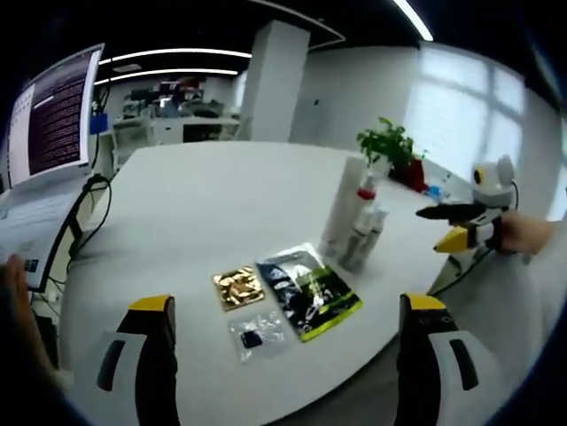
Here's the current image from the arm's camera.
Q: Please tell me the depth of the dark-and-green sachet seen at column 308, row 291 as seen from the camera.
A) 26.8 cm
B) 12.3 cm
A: A
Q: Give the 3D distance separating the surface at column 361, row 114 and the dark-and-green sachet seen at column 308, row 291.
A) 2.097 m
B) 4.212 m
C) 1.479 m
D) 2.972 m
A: D
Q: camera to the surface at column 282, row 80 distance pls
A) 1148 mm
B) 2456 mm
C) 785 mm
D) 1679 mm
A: B
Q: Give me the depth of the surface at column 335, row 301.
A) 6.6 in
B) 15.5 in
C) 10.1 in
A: C
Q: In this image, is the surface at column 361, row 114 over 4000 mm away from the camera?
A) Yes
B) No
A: B
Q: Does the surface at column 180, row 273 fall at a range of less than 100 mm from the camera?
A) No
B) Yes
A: A
